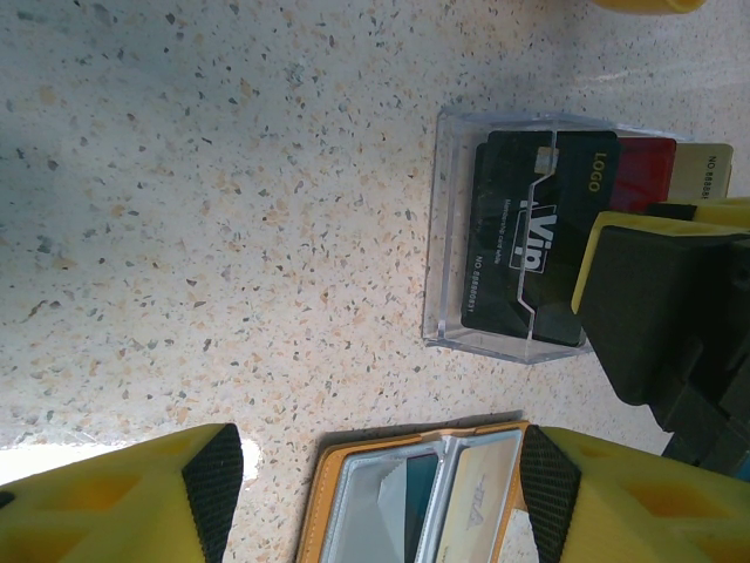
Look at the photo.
**Question:** Going to the black credit card at (513, 158) and then back again, does the gripper move rightward first, in the camera's view?
**Answer:** yes

**Question:** On a round trip from its current spot to the beige credit card at (485, 466) and back, does the gripper's return leg head left in the camera view?
**Answer:** yes

**Question:** For a narrow frame that holds only half the photo, right or left, which half should go in so the black credit card at (513, 158) is included?
**Answer:** right

